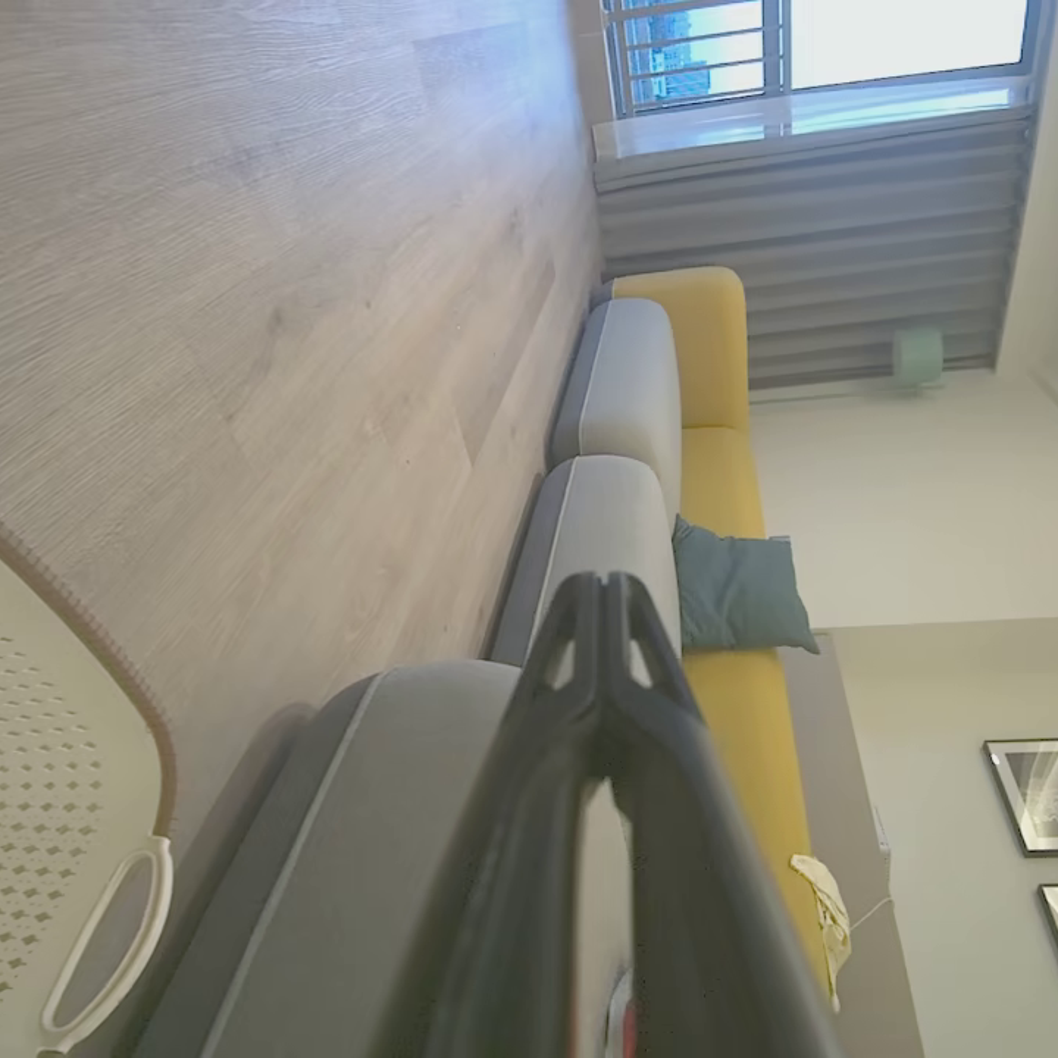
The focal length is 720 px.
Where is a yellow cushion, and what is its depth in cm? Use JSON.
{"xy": [701, 291], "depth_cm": 302.0}
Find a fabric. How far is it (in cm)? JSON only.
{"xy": [739, 604], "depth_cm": 213.9}
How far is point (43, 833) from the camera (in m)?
0.427
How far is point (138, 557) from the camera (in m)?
0.615
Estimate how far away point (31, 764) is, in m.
0.437
